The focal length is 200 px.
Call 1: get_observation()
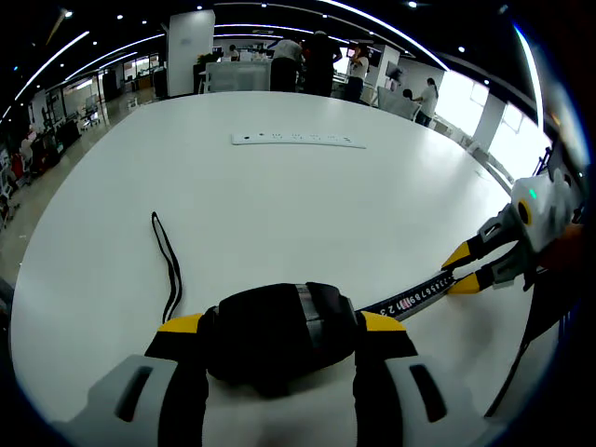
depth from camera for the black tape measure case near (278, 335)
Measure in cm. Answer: Roughly 7.5 cm.
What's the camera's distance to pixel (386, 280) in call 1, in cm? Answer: I'd say 18.3 cm.
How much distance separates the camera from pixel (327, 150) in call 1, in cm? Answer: It's about 36.2 cm away.
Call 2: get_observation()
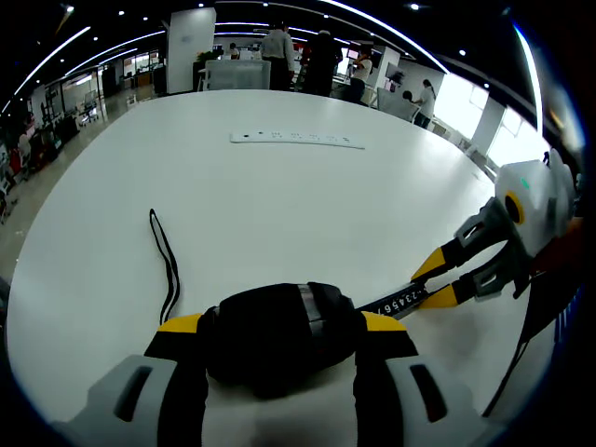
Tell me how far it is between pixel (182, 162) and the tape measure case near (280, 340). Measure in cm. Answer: Around 29.4 cm, point to point.
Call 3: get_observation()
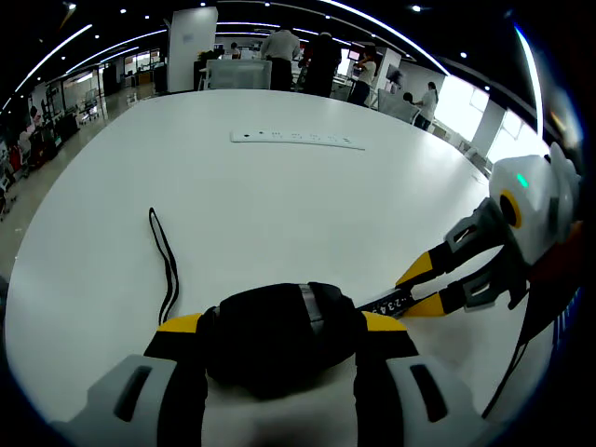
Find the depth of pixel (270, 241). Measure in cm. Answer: It's roughly 19.6 cm from the lens.
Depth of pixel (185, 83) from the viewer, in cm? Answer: About 335.9 cm.
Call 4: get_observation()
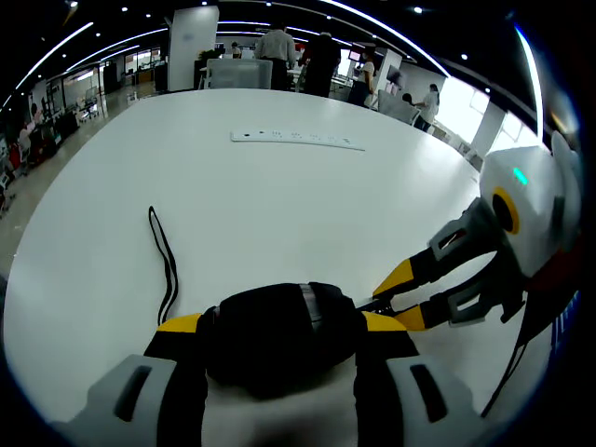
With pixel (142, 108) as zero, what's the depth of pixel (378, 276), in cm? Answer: Close to -27.0 cm.
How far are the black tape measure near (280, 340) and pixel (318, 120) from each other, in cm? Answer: I'd say 56.2 cm.
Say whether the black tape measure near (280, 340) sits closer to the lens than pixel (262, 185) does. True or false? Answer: true
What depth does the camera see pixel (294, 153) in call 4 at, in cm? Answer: 32.7 cm.
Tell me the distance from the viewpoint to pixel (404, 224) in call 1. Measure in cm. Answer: It's about 24.7 cm away.
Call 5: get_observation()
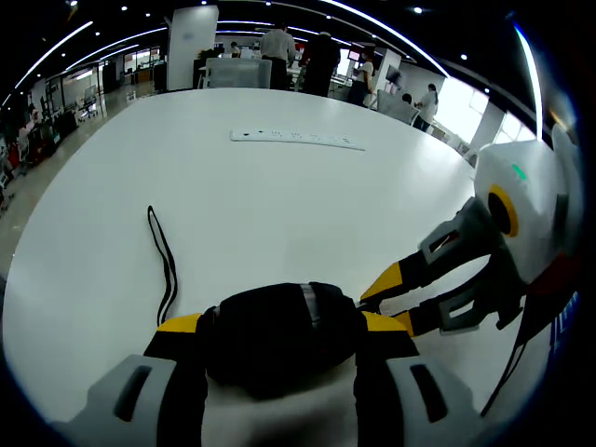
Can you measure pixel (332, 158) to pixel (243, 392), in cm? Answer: Around 36.3 cm, point to point.
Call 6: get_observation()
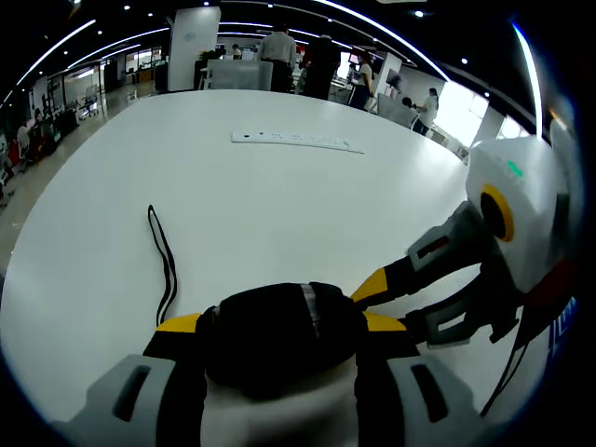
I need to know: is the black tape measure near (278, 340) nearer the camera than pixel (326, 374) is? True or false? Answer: true
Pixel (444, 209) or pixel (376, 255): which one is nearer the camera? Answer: Should be pixel (376, 255).
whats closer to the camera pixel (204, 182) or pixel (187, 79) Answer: Pixel (204, 182) is closer.
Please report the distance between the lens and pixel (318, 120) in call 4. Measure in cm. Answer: 50.2 cm or so.
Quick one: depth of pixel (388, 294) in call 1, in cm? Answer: 17.2 cm from the camera.
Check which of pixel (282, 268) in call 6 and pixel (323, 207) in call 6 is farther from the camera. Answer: I'd go with pixel (323, 207) in call 6.
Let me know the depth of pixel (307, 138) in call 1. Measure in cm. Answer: Around 38.7 cm.
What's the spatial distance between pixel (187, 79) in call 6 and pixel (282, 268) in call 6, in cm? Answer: It comes to 545.4 cm.
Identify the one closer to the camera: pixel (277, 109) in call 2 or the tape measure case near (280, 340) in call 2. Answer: The tape measure case near (280, 340) in call 2.
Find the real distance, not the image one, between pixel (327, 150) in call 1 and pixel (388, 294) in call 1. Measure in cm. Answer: Estimated: 29.2 cm.
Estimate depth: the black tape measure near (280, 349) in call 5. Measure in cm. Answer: Roughly 8.0 cm.
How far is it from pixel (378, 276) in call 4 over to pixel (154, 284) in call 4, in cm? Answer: My estimate is 22.2 cm.
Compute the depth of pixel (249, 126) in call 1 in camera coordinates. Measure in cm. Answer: It's roughly 40.1 cm from the lens.
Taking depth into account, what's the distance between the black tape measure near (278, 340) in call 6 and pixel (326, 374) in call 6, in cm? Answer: Somewhere around 7.5 cm.
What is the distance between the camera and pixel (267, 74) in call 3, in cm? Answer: Pixel (267, 74) in call 3 sits about 130.4 cm away.
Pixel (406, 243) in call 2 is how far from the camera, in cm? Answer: Somewhere near 22.7 cm.
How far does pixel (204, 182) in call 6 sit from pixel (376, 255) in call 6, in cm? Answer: They're about 23.5 cm apart.
